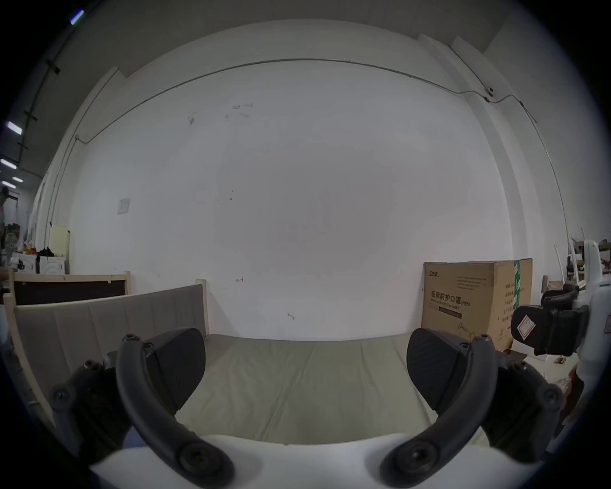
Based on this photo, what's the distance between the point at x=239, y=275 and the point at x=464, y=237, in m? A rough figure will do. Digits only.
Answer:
1.74
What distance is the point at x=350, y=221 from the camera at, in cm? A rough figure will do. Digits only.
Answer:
113
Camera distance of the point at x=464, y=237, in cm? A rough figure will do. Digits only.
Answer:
110
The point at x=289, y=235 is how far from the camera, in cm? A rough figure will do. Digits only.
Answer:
113
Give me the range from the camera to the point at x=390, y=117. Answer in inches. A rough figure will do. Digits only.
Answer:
47
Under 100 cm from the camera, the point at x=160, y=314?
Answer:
yes
